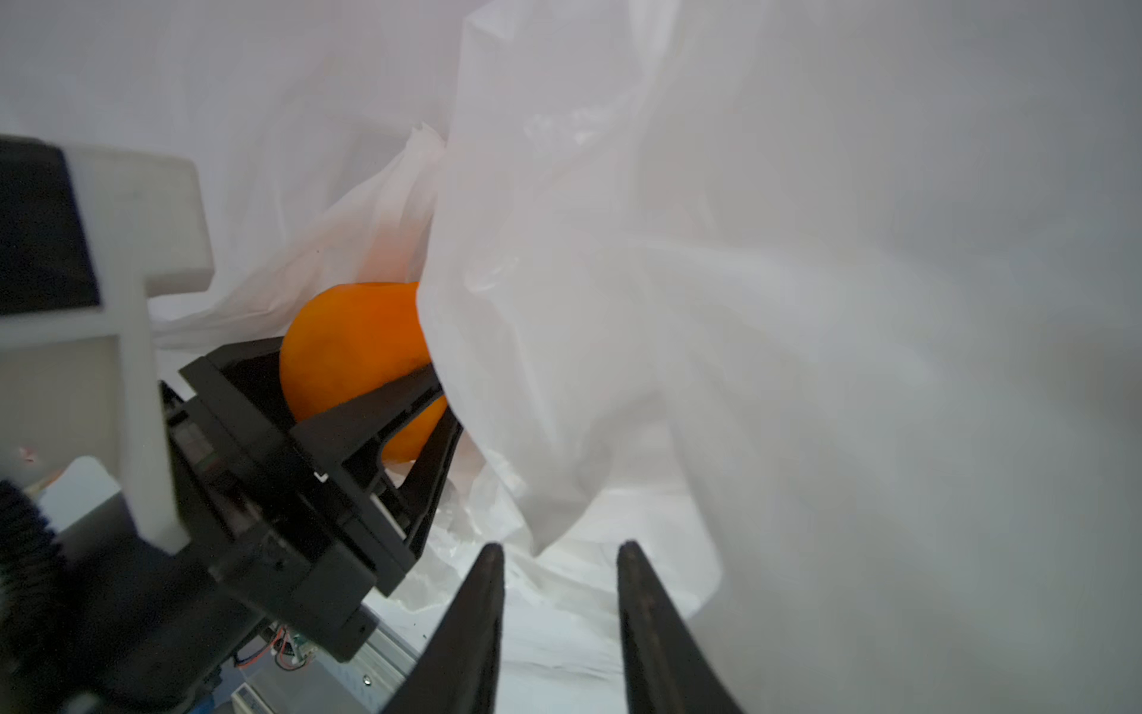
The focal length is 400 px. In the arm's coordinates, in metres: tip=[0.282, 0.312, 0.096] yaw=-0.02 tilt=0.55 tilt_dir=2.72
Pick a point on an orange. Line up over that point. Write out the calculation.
Orange: at (354, 338)
Going straight down, the gripper lands at: (648, 421)
Error right in the image ≈ -0.096 m
Error up in the image ≈ 0.034 m
Image right, in the arm's axes = (cos(yaw), sin(yaw)) = (cos(-0.02), sin(-0.02)) = (1.000, -0.020)
Image up, in the arm's axes = (-sin(yaw), cos(yaw)) = (0.020, 1.000)
Move = error right × image right + error up × image up = -0.096 × (1.000, -0.020) + 0.034 × (0.020, 1.000) = (-0.095, 0.036) m
New position = tip + move = (0.282, 0.312) + (-0.095, 0.036) = (0.187, 0.348) m
Length of the move = √((-0.095)² + 0.036²) = 0.102 m
Lined up before moving (within 0.02 m)? 0.102 ≥ 0.02, so no
